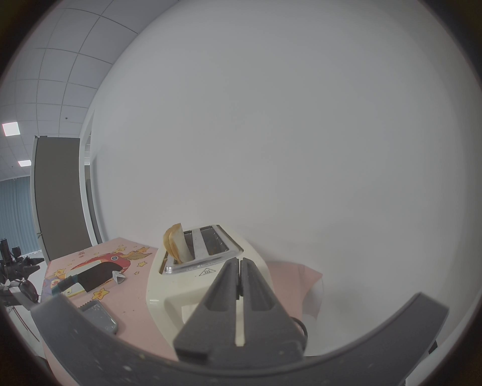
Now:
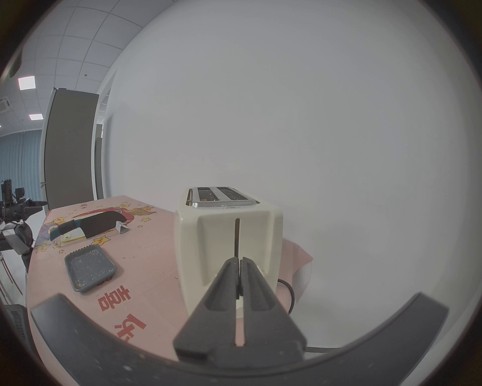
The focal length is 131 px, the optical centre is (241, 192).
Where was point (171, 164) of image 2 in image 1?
[157, 202]
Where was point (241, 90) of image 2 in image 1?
[210, 114]
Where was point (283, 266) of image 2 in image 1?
[289, 296]
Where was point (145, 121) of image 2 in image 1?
[126, 161]
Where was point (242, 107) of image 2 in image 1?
[215, 132]
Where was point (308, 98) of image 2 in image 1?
[281, 107]
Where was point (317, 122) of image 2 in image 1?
[296, 131]
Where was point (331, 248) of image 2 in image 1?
[339, 260]
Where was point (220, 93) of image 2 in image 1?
[190, 121]
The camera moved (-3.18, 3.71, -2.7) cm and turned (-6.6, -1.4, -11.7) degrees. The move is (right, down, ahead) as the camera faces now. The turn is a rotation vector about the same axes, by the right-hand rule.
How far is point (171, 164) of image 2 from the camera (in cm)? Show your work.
Match in image 1: (157, 202)
Lens distortion: too large to triangulate
Depth by eye ≈ 53.0 cm
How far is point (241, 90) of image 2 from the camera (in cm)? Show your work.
Match in image 1: (210, 114)
Lens distortion: too large to triangulate
Depth by eye ≈ 36.8 cm
